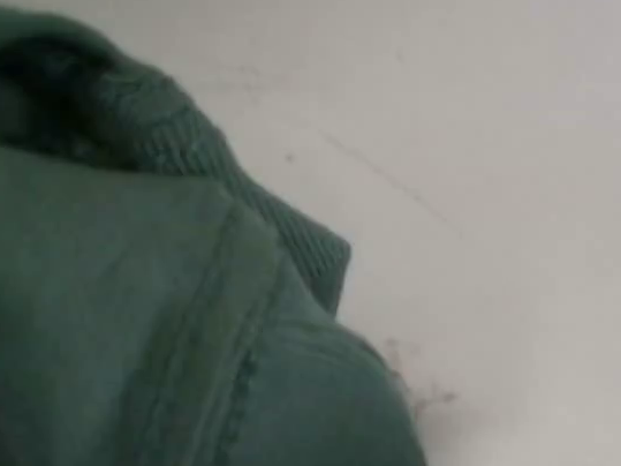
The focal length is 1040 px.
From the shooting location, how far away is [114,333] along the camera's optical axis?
0.114 metres

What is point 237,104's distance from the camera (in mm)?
131

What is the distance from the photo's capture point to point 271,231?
12.6 centimetres

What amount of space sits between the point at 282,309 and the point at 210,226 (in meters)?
0.013

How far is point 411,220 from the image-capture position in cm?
13.9

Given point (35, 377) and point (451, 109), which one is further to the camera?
point (451, 109)

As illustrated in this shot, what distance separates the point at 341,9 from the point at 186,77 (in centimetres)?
2.1

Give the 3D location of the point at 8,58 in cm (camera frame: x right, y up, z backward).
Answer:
(-3.6, 2.1, -12.2)

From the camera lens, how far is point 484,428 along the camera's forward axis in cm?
14.9

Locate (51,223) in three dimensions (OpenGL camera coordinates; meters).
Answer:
(-0.029, 0.001, -0.116)

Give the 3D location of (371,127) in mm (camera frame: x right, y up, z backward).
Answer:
(8, 13, -135)

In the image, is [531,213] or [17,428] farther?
[531,213]

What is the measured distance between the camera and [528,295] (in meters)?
0.144

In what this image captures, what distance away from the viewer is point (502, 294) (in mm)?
144

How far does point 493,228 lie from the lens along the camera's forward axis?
0.462ft

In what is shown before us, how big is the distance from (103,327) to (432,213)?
48 mm

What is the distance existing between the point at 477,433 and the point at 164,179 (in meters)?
0.060

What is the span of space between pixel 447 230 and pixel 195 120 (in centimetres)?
3.7

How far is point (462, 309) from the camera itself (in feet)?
0.471

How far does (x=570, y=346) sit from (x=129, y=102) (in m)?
0.069

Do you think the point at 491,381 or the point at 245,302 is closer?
the point at 245,302
